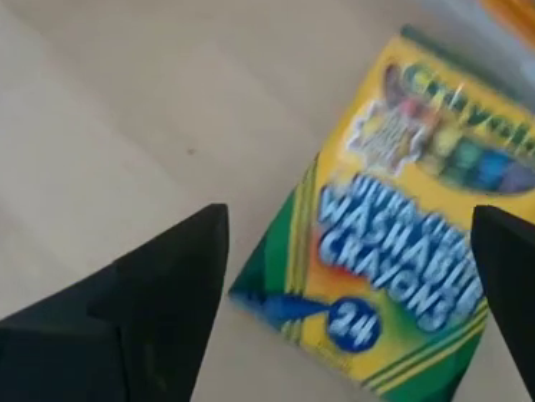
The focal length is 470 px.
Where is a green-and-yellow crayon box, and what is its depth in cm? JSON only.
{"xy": [416, 244], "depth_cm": 14.4}
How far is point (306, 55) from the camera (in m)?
0.185
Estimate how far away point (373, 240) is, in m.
0.145
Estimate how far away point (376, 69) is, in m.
0.158
